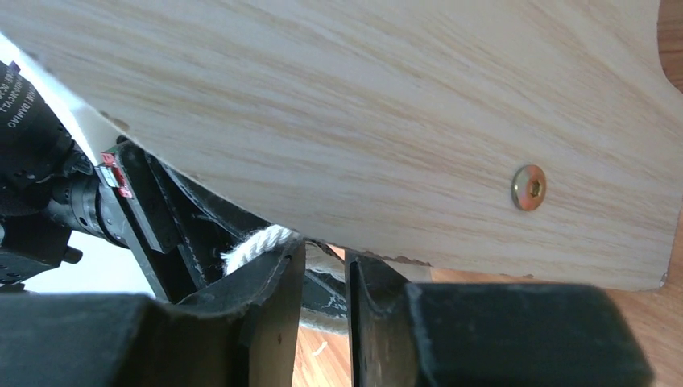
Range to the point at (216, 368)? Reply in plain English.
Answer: 0.055 metres.
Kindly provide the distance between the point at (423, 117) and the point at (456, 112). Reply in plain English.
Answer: About 0.009 metres apart.
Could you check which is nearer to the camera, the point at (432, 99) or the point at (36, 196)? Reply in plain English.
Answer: It looks like the point at (432, 99) is nearer.
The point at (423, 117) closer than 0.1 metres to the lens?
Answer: yes
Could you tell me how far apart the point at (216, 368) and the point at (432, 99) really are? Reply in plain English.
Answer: Best guess: 0.061 metres.
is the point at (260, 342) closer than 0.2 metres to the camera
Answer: yes
